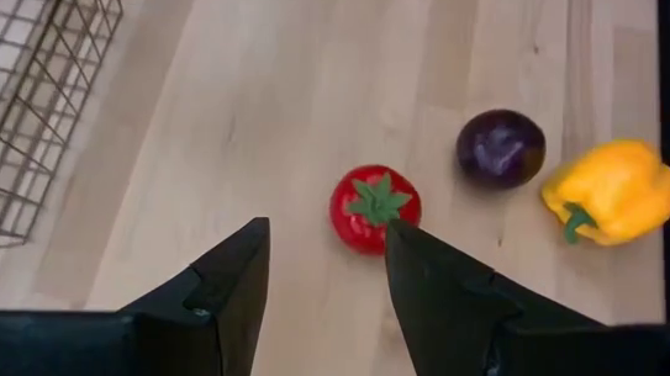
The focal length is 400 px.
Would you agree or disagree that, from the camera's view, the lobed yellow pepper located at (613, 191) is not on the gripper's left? Agree
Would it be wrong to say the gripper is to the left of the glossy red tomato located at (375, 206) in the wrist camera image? No
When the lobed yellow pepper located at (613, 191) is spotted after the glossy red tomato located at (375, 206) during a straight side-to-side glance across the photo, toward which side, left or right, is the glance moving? Right
